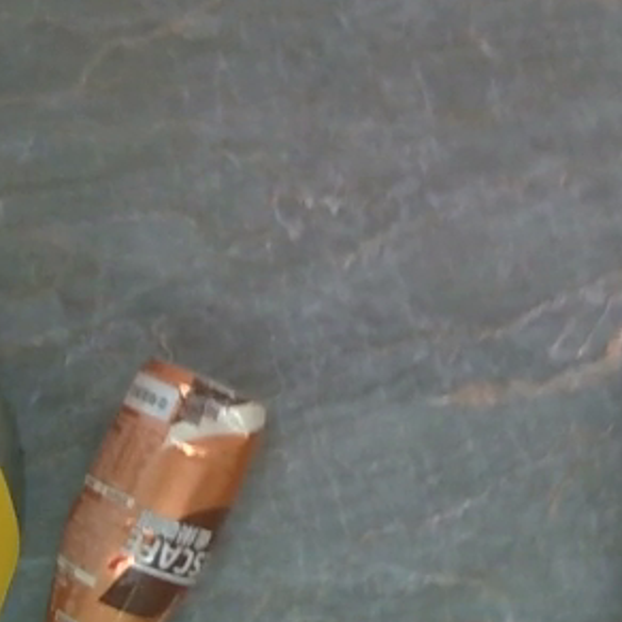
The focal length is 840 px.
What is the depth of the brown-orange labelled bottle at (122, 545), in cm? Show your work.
Actual size ≈ 5.5 cm
Edges: (67, 519), (194, 580)
Size in pixels = √((194 - 67)² + (580 - 519)²) = 141 px
Distance from the camera = focal length · actual size / size in pixels = 840 · 5.5 / 141 = 32.8 cm
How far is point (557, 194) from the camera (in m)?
0.459
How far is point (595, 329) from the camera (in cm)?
42.6
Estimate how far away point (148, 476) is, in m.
0.324
